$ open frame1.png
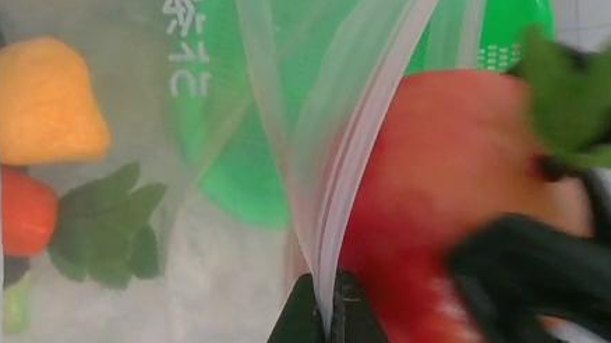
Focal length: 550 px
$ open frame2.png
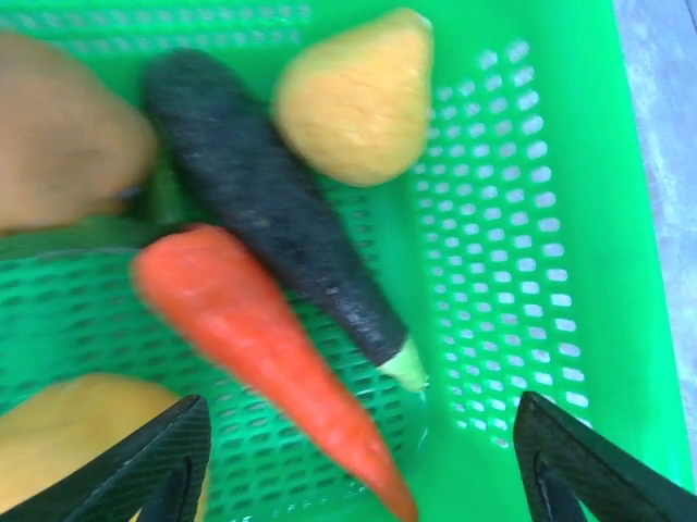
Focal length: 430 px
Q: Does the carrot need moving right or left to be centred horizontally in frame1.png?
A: Right
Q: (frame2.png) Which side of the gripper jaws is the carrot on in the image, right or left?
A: Left
